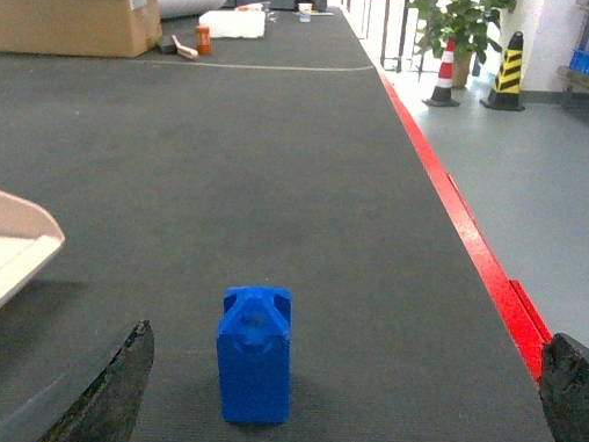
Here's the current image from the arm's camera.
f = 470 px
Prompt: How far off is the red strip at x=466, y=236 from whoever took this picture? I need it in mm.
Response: I'd say 554 mm.

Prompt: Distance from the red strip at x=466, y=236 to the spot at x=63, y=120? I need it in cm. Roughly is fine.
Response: I'd say 78 cm.

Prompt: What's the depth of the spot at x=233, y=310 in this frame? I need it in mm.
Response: Depth: 285 mm.

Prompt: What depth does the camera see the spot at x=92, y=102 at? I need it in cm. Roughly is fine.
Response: 101 cm or so.

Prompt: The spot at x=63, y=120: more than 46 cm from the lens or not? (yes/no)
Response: yes

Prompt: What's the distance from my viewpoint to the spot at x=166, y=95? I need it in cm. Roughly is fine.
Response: It's 107 cm away.

